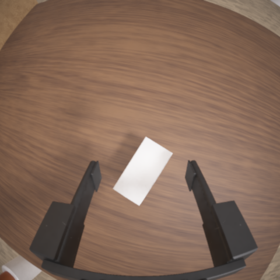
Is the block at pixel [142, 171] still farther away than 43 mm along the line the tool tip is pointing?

No

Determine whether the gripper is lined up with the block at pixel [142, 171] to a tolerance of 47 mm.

Yes

